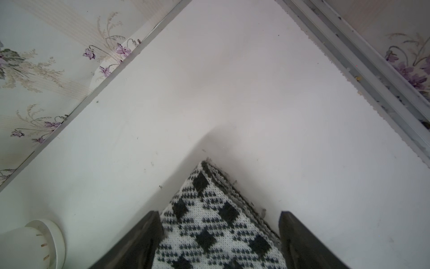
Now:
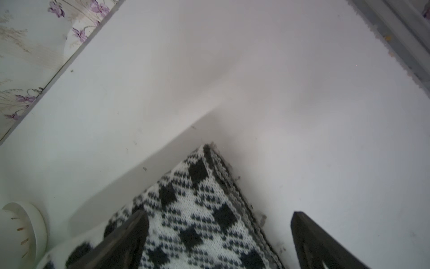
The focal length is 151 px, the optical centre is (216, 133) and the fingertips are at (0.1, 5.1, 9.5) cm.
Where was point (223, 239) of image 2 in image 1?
[231, 232]
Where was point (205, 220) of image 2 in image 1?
[213, 220]
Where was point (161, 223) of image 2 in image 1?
[179, 234]
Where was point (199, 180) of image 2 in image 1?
[202, 189]
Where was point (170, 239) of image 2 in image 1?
[189, 246]
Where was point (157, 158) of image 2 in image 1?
[170, 177]
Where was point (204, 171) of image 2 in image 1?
[205, 180]
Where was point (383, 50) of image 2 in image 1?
[353, 90]
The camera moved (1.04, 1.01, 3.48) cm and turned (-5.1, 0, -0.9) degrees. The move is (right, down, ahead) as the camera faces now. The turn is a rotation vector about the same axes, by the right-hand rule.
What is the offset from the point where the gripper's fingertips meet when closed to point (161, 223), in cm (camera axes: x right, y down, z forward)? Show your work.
Same point in image 1: (179, 234)
Lens distortion: small
Corrected for the turn = (179, 234) rotated by (5.1, 0, 0.9) degrees = (180, 215)
Disparity in x = 180 − 161 = 19 px
Pixels from centre = 180 − 216 = -36 px
Depth = (focal length × move right − pixels from centre × move ahead) ÷ disparity = (151 × 1.04 − (-36) × 3.48) ÷ 19 = (157.04 − (-125.28)) ÷ 19 = 282.32 ÷ 19 = 14.9 cm
Right of the camera ≈ -5.4 cm
Down from the camera ≈ 8.3 cm
From the fingertips = (right, down, depth) − fingertips = (-5.4, 8.3, 14.9) − (0.1, 5.1, 9.5) = (-5.5, 3.2, 5.4) cm
Between the fingers? no
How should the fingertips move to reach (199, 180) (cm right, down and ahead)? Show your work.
Same point in image 1: (202, 189)
Lens distortion: small
Corrected for the turn = (202, 189) rotated by (5.1, 0, 0.9) degrees = (202, 174)
Disparity in y = 174 − 180 = -6 px, too small to triangulate
Estimated depth ≈ 14.0 cm
Right of the camera ≈ -1.5 cm
Down from the camera ≈ 4.1 cm
From the fingertips = (right, down, depth) − fingertips = (-1.5, 4.1, 14.0) − (0.1, 5.1, 9.5) = (-1.6, -1.0, 4.5) cm
Between the fingers? no
